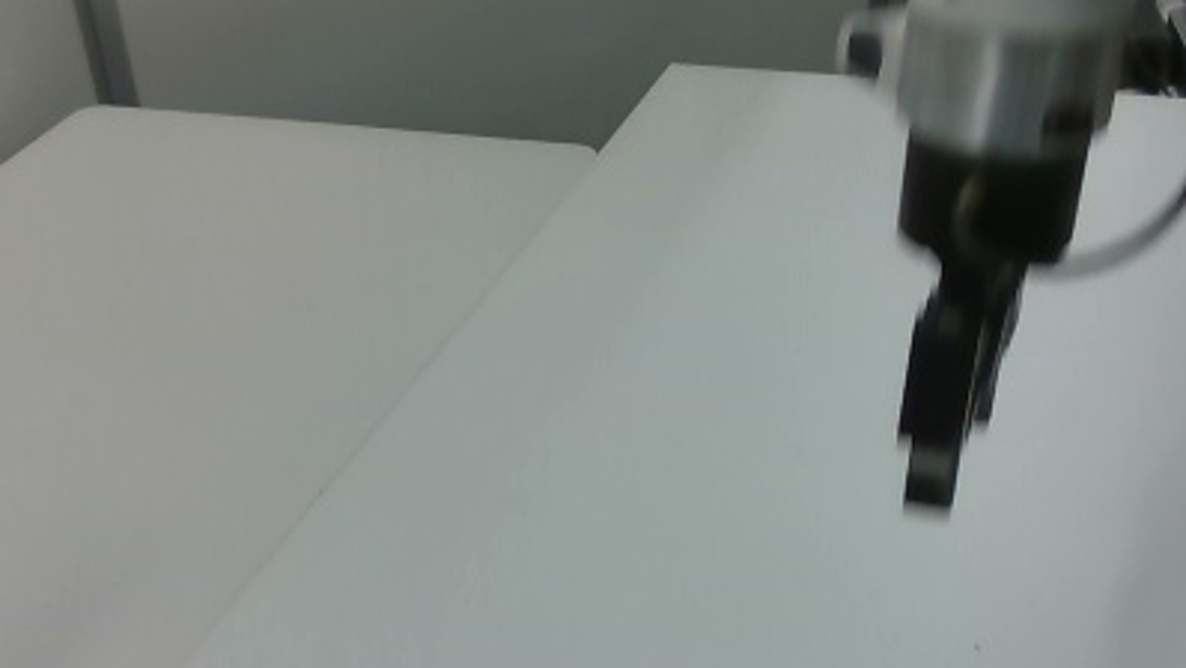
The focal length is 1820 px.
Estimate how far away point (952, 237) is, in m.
0.760
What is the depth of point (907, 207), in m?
0.775
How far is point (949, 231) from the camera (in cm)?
75.9
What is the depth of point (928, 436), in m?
0.772
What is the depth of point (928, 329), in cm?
75.4
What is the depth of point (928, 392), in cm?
76.1
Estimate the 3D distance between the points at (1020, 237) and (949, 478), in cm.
11.1
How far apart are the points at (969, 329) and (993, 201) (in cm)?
5.3
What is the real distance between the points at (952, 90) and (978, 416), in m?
0.205
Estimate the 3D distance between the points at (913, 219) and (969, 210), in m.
0.029
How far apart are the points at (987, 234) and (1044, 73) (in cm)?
7.2
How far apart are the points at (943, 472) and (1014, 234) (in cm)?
10.8
